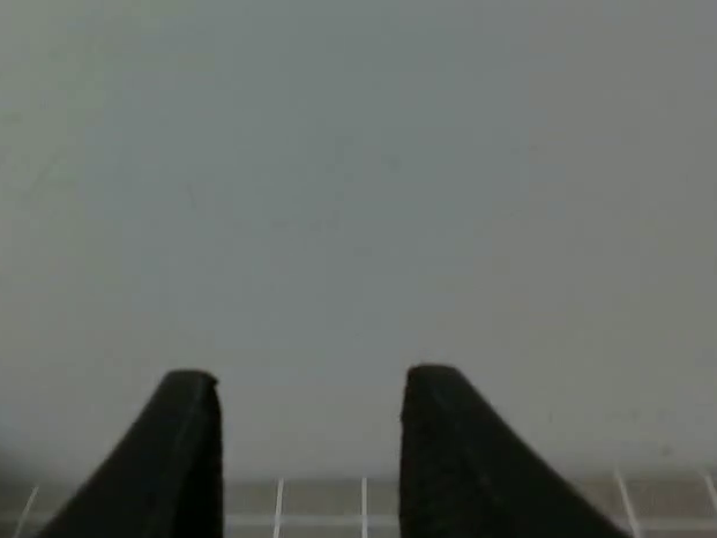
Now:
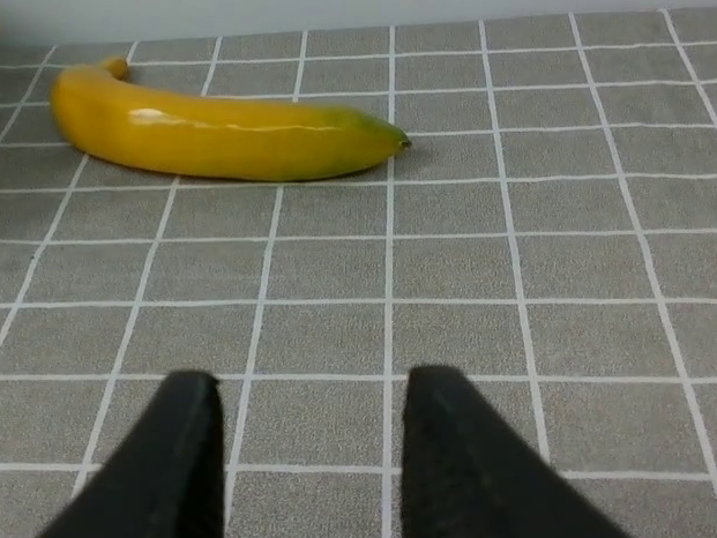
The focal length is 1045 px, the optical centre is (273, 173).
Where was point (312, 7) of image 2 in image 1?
[287, 454]
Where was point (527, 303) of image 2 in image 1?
out of view
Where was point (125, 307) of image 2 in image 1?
out of view
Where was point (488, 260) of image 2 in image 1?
out of view
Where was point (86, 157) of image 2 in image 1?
out of view
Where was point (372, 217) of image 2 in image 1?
out of view
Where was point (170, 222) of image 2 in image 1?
out of view
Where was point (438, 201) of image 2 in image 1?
out of view
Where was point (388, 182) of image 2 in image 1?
out of view
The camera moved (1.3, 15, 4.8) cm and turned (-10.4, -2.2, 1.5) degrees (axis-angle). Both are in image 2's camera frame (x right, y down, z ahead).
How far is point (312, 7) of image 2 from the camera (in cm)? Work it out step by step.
Match in image 1: (287, 454)
Lens distortion: small
With the camera's turn undone = (287, 454) rotated by (10.4, 2.2, -1.5) degrees = (331, 257)
Shift in y = 257 - 7 = 250 px
Pixels from centre = 257 - 173 = 84 px
Depth = (focal length · move down - pixels from centre · move ahead) / shift = (1045 · 15 - 84 · 4.8) / 250 = (15675 - 403.2) / 250 = 15271.8 / 250 = 61.1 cm
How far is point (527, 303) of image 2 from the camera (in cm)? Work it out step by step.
Match in image 1: out of view, so can't triangulate
Estimated depth ≈ 38.9 cm
